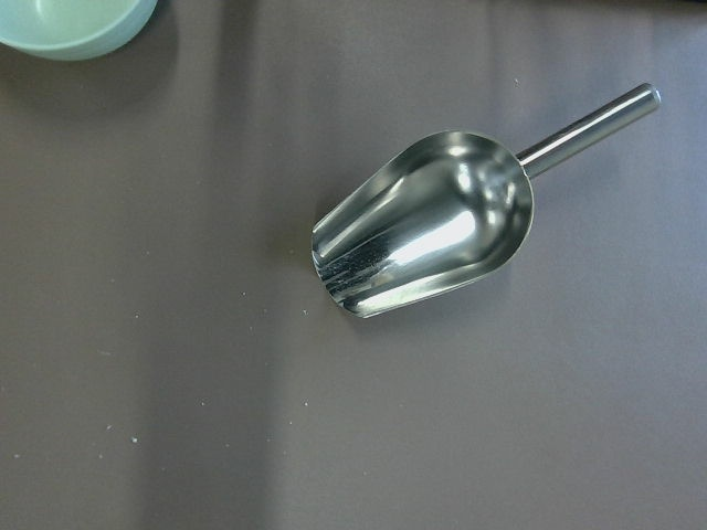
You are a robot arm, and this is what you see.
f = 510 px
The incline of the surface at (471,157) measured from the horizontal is 37°.
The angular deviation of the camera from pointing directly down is 4°.
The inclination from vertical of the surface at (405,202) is 78°.
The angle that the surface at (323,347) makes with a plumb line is 90°.
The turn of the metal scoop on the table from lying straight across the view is 34°.
